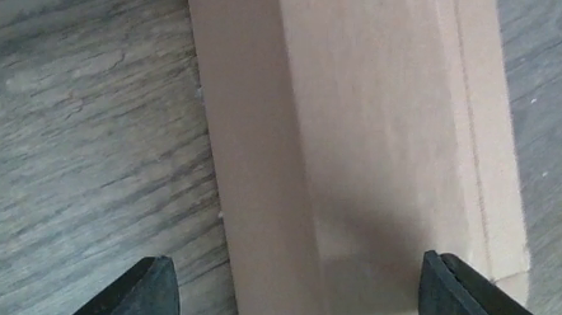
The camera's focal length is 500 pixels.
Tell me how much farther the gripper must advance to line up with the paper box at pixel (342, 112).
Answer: 0.018 m
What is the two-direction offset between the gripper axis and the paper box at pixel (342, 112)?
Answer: 0.009 m to the right / 0.028 m up
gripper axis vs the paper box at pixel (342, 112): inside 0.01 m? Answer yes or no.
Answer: no
